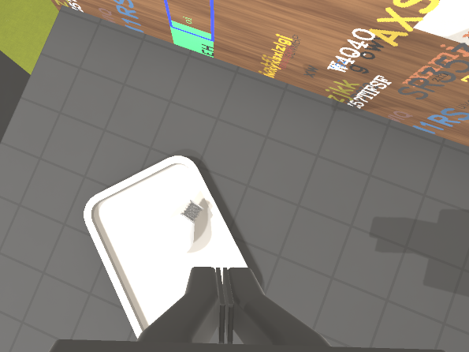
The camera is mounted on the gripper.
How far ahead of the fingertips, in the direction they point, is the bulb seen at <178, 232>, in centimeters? Approx. 13.2cm.
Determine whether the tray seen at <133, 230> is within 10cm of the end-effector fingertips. no
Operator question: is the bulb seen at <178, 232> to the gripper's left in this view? yes
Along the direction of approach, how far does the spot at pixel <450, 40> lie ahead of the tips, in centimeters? The spot at pixel <450, 40>: 7.4cm.
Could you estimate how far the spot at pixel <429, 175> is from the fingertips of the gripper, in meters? roughly 0.244m
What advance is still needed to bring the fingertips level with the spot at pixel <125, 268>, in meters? The spot at pixel <125, 268> is 0.152m ahead.
